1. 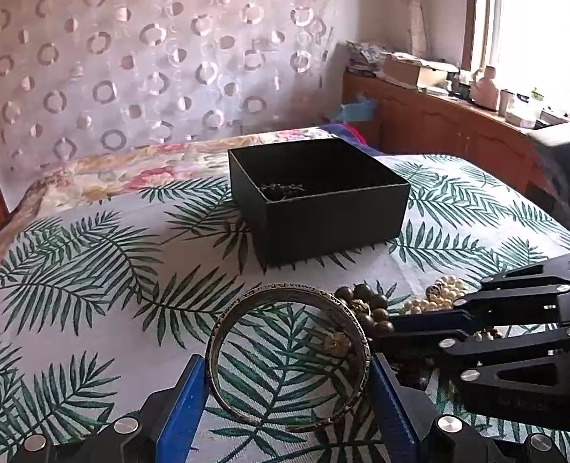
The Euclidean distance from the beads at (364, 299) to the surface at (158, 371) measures 141 millimeters.
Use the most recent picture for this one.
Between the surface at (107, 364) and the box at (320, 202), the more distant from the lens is the box at (320, 202).
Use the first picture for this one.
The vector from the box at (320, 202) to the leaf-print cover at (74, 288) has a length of 212 millimeters.
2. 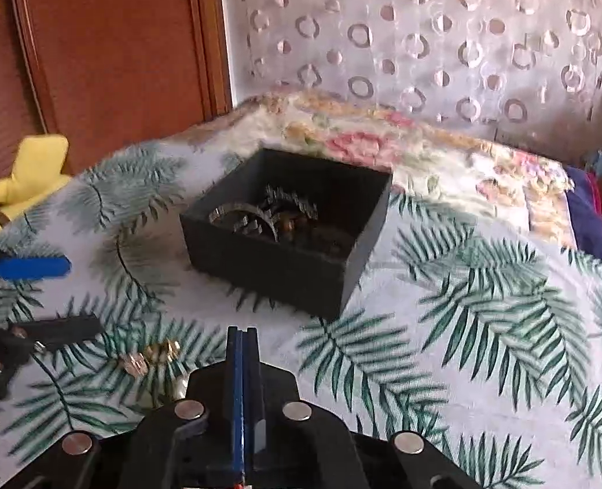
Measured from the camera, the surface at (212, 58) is 1300 millimeters away.
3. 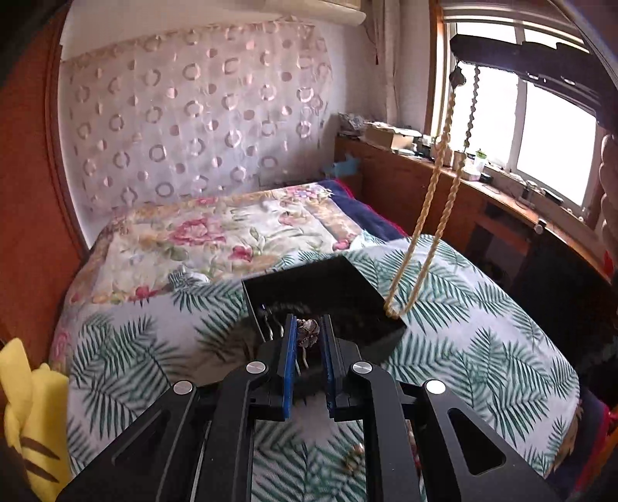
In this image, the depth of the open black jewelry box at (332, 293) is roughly 297 millimeters.
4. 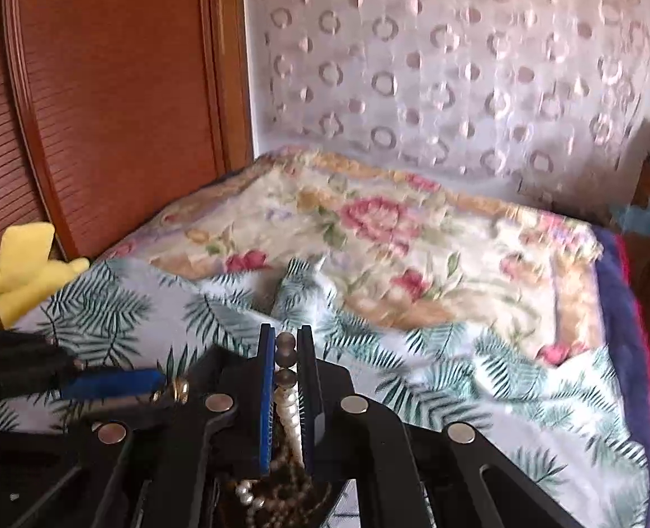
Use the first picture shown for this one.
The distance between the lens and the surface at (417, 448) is 61 millimeters.
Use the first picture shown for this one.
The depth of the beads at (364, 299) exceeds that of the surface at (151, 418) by 142 millimeters.
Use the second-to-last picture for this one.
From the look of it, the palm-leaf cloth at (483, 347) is 239 millimeters from the camera.
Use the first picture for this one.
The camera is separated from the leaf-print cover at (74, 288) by 233 millimeters.
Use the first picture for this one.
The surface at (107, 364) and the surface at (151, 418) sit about 133 millimeters from each other.
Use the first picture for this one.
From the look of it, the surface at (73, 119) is 1643 millimeters from the camera.
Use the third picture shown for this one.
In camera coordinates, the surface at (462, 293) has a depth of 322 millimeters.
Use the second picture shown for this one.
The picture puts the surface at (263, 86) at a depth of 2206 millimeters.
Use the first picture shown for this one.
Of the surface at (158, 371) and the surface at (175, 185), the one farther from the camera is the surface at (175, 185).
